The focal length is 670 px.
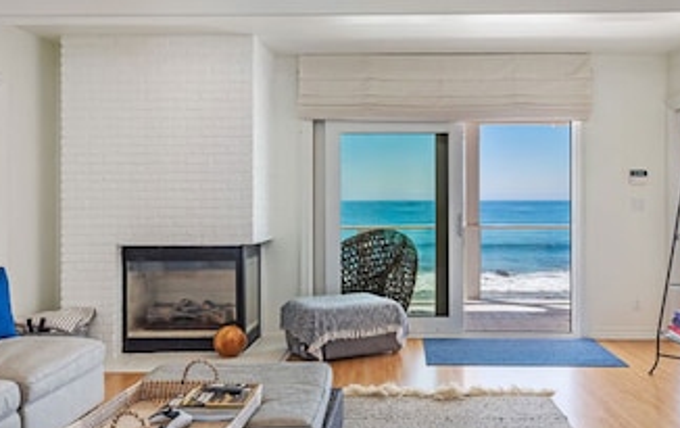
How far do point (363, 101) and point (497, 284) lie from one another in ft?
11.3

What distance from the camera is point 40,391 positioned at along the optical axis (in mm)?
3045

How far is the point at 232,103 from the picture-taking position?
499cm

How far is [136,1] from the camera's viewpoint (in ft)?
11.6

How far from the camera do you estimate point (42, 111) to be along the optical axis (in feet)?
17.5

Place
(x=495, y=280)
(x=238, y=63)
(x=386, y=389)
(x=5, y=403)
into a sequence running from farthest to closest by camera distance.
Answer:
(x=495, y=280)
(x=238, y=63)
(x=386, y=389)
(x=5, y=403)

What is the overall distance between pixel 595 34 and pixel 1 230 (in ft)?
14.4

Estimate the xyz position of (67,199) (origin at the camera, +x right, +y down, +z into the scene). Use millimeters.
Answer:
(-1957, -105, 5113)

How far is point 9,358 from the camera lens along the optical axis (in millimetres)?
3098

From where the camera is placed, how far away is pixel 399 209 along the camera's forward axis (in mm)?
5774

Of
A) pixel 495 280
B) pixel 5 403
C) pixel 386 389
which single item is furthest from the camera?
pixel 495 280

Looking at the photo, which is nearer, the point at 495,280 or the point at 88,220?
the point at 88,220

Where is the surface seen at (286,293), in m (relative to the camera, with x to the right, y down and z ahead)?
(-0.43, 0.66, 5.67)

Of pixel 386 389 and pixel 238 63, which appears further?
pixel 238 63

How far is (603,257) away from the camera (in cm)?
547

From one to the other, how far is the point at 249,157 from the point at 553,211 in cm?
336

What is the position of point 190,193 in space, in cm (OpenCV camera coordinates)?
(-107, -15, 504)

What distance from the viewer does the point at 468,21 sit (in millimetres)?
3525

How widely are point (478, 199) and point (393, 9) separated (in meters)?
3.25

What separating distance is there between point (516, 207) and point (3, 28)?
469cm

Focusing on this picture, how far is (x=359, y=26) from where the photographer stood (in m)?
4.50

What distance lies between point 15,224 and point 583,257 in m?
4.36

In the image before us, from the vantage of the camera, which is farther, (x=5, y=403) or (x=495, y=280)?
(x=495, y=280)
